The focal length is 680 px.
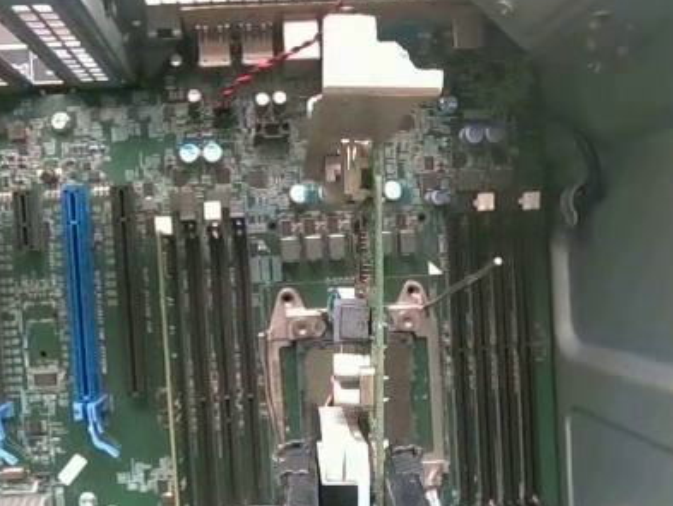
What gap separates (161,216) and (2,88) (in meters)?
0.087

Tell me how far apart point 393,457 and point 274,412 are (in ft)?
0.513

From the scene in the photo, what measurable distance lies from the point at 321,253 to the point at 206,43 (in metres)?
0.100

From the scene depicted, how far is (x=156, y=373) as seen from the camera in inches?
11.35

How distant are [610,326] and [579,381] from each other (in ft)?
0.116

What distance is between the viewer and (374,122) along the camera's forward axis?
5.25 inches

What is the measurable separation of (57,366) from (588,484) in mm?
234

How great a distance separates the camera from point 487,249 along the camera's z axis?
306 mm

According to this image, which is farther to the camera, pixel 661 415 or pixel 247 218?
pixel 247 218

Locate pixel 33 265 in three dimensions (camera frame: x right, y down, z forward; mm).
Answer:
(-131, 5, 285)

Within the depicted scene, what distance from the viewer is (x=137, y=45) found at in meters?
0.275

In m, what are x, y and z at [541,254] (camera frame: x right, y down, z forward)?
(0.093, 0.001, 0.310)

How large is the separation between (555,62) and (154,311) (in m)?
0.203

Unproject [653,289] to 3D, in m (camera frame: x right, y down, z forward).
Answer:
(0.111, 0.013, 0.238)

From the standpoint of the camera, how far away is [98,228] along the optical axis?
28.8 cm

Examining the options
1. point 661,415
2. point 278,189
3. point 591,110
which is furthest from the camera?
point 278,189

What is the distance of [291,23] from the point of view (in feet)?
0.893

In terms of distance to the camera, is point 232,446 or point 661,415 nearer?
point 661,415

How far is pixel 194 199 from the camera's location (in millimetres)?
292

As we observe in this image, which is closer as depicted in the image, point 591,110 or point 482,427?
point 591,110

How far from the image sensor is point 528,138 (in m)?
0.311

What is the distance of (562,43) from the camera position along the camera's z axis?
0.823 feet

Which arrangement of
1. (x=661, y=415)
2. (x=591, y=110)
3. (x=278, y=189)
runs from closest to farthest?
1. (x=661, y=415)
2. (x=591, y=110)
3. (x=278, y=189)
